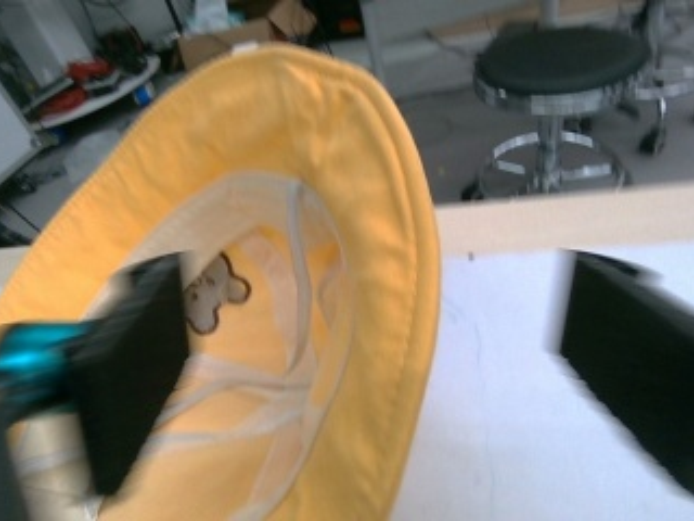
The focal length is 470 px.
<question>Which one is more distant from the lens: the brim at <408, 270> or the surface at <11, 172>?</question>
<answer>The surface at <11, 172>.</answer>
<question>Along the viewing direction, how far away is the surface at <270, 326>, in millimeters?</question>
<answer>About 246 mm.</answer>
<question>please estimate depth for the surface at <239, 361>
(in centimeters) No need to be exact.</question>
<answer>About 24 cm.</answer>
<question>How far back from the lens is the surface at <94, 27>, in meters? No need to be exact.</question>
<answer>About 2.77 m.</answer>
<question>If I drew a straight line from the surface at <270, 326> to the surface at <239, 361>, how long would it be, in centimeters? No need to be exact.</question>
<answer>About 2 cm.</answer>
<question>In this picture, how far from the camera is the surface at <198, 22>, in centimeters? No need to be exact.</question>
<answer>About 230 cm.</answer>
